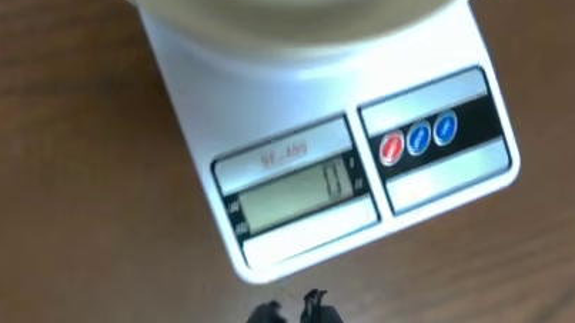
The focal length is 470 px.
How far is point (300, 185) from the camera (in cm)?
21.7
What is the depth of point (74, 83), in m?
0.228
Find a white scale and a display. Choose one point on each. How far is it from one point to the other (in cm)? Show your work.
White scale: at (353, 142), depth ≈ 22.1 cm
Display: at (311, 189), depth ≈ 21.8 cm
Offset in the image plane ≈ 3.0 cm
Depth offset = 22.1 − 21.8 = 0.3 cm
Total distance = √(offset in the image plane² + depth offset²) = √(3.0² + 0.3²) = 3.0 cm
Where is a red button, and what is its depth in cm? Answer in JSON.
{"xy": [394, 140], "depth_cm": 22.3}
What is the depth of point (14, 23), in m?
0.227
